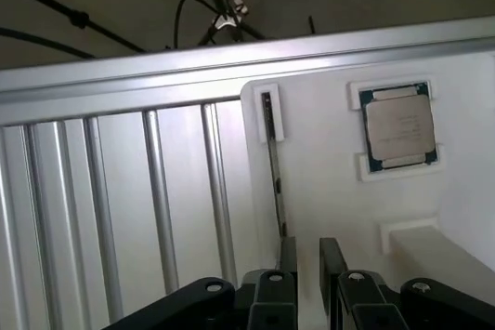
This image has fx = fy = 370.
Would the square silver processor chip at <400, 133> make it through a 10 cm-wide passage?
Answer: Yes.
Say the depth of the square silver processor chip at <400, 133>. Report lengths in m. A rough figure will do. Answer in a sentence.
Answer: The square silver processor chip at <400, 133> is at a depth of 0.23 m.
